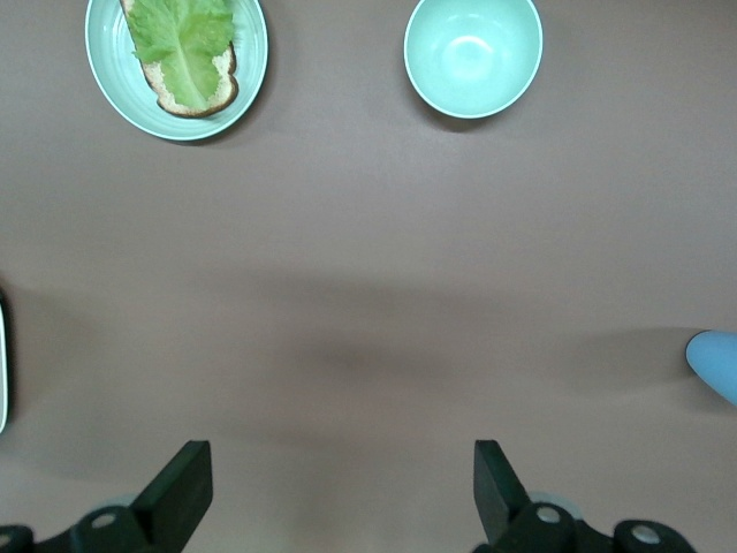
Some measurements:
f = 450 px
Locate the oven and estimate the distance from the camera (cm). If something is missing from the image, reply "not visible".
not visible

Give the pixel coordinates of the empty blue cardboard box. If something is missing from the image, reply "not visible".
not visible

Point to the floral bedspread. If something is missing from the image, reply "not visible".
not visible

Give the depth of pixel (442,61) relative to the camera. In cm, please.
Around 47.9 cm

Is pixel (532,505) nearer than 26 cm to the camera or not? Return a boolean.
True

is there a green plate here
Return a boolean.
True

